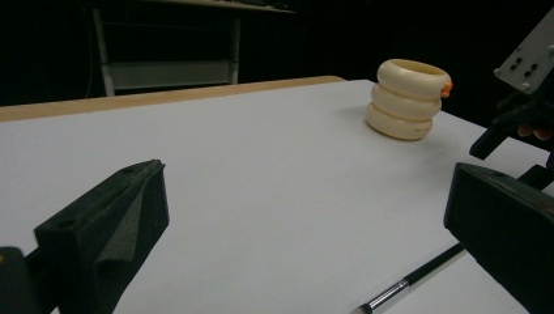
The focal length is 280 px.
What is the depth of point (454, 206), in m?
0.085
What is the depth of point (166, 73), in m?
1.660
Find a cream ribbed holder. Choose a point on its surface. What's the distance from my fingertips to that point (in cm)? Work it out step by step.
Where the fingertips would meet: pixel (301, 176), depth ~ 11.4 cm
Cream ribbed holder: pixel (410, 88), depth ~ 38.3 cm
Ahead = object depth - fingertip depth = 38.3 - 11.4 = 26.9 cm
Right of the fingertips ~ 17.1 cm
Down from the fingertips ~ -10.1 cm
Total distance = sqrt(ahead**2 + right**2 + down**2) = sqrt(26.9**2 + 17.1**2 + (-10.1)**2) = 33.4 cm
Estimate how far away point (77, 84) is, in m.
1.476
